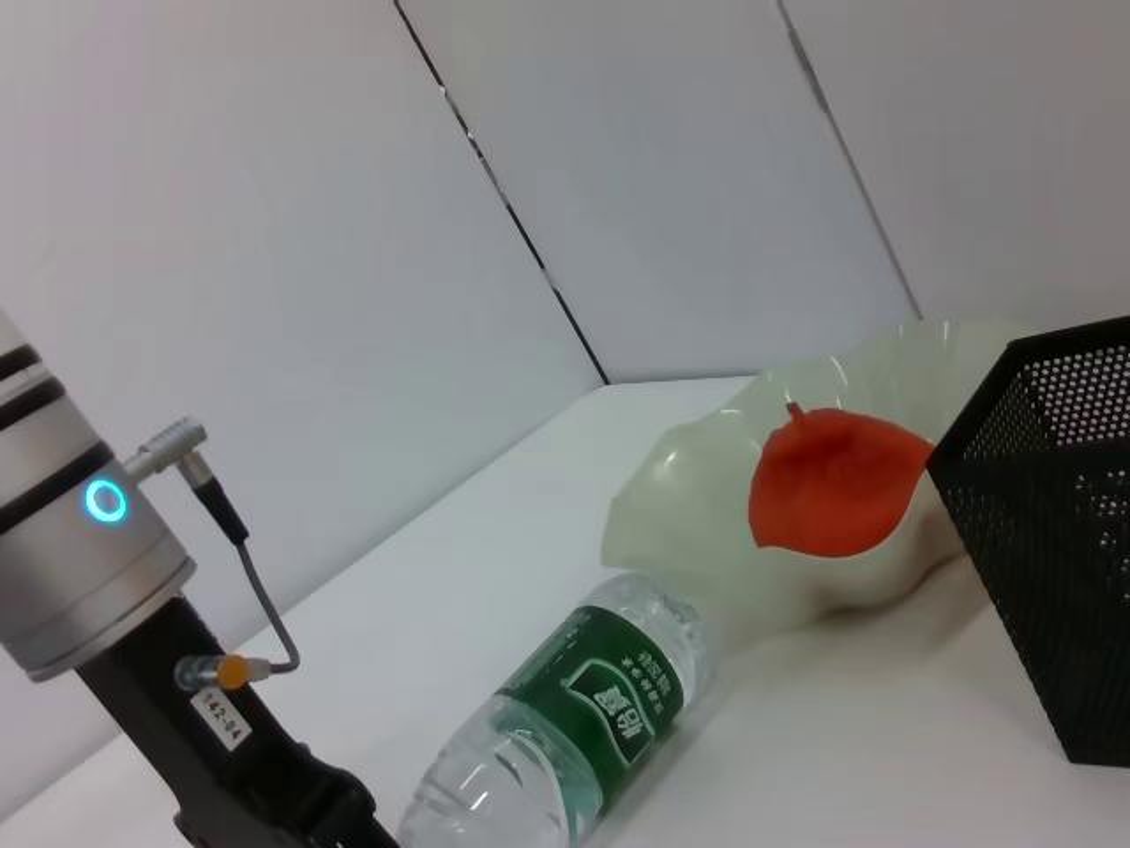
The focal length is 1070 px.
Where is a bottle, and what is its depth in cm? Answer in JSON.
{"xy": [527, 776], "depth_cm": 38.9}
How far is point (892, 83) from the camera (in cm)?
54.9
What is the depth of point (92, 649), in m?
0.341
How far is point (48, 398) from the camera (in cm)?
34.5
